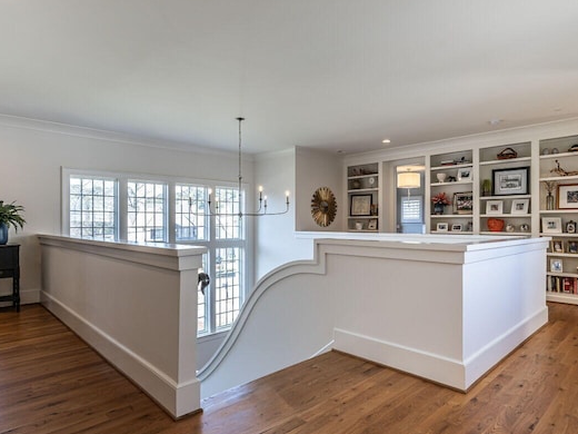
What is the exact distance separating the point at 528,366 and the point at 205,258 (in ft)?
17.5

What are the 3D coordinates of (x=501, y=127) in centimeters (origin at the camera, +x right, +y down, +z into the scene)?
(307, -129, 526)

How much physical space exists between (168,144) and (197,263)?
4.79 m

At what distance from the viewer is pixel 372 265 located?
2906mm

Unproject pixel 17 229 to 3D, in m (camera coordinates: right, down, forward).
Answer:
(-3.56, 0.17, 5.16)

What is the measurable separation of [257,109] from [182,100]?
85 cm

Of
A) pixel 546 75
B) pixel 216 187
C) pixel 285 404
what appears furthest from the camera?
pixel 216 187

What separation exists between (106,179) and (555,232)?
673 centimetres

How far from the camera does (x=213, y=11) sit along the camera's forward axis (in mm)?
2459

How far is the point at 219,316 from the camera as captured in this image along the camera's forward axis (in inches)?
281

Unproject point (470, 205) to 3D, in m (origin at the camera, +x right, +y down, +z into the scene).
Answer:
(2.98, -0.19, 6.00)

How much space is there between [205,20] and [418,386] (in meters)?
2.82

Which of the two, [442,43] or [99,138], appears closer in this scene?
[442,43]

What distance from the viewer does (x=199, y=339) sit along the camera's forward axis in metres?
6.71

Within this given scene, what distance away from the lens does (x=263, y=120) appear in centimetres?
505

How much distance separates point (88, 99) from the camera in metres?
4.27

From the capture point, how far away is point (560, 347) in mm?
3160

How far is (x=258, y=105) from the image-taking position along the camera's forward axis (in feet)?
14.3

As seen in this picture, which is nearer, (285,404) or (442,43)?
(285,404)

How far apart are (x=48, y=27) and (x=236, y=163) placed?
4.77m

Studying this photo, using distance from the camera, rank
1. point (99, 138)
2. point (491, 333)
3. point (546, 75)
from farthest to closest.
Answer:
1. point (99, 138)
2. point (546, 75)
3. point (491, 333)

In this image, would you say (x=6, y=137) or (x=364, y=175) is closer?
(x=6, y=137)

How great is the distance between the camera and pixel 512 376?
259 centimetres
